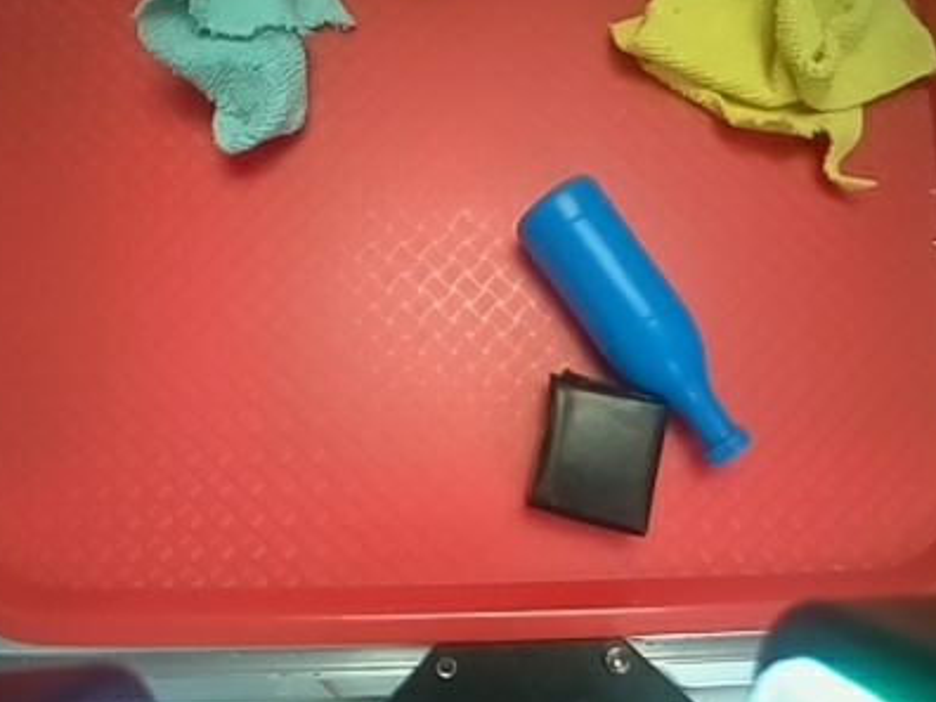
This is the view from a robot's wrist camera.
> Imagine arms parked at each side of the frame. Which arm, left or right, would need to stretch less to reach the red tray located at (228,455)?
Left
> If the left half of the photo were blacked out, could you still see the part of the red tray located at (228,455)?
No
